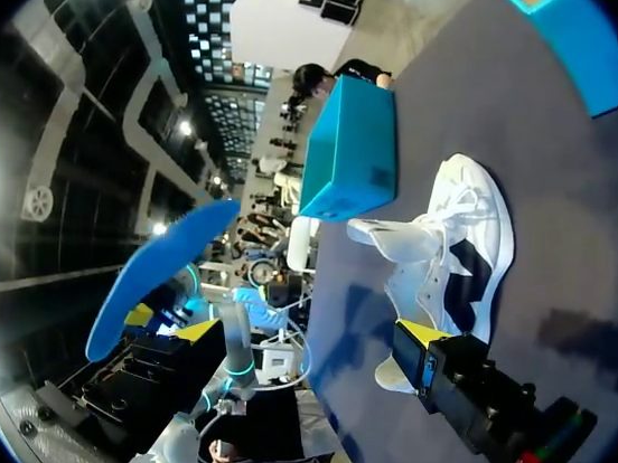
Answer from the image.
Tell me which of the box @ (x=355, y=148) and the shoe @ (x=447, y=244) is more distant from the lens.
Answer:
The box
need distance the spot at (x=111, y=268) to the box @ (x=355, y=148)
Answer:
About 6.125 m
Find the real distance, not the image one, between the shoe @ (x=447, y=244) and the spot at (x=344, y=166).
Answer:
About 0.288 m
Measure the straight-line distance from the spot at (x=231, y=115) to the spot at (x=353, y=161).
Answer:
About 7.381 m
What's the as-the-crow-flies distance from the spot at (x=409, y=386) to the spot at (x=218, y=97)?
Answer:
About 7.744 m
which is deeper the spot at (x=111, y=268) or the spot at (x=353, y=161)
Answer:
The spot at (x=111, y=268)
